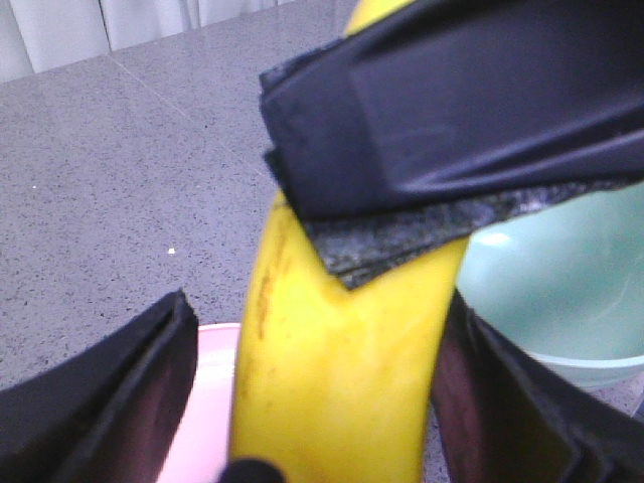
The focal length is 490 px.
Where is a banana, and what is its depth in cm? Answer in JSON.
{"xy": [336, 361], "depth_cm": 8.4}
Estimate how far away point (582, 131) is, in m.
0.069
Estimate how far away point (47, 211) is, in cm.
40.1
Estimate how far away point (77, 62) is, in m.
0.584
